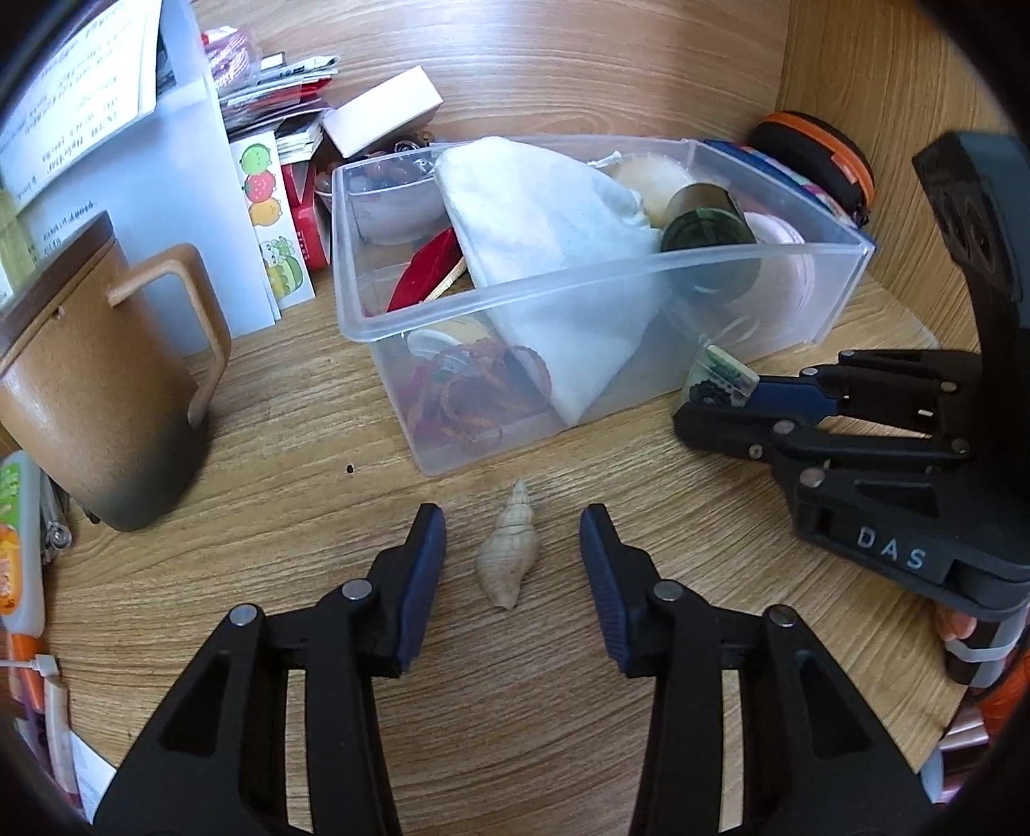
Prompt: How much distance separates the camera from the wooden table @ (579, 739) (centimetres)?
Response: Maybe 8.4 centimetres.

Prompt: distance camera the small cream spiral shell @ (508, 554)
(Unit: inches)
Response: Close to 4.4 inches.

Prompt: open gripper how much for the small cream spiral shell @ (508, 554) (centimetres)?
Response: Close to 1.6 centimetres.

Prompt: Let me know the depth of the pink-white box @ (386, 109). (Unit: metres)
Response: Depth: 0.177 metres.

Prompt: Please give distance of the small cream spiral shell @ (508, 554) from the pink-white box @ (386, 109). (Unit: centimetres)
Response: The distance is about 24.9 centimetres.

